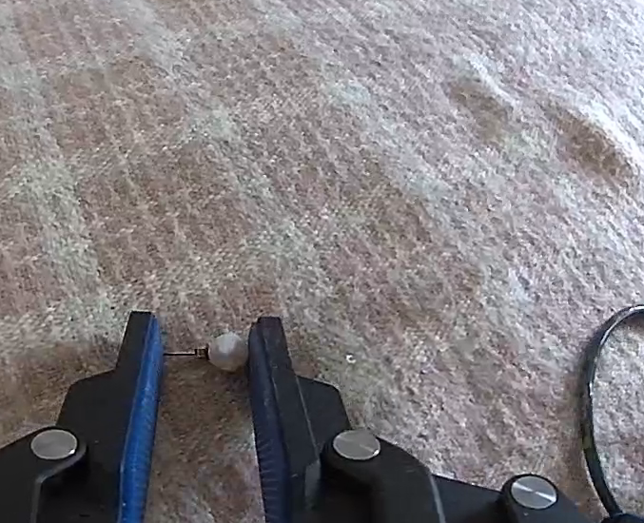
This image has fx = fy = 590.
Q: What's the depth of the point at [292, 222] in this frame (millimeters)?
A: 150 mm
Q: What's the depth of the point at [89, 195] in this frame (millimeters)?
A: 138 mm
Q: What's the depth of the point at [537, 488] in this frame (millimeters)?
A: 75 mm
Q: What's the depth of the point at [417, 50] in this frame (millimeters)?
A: 207 mm
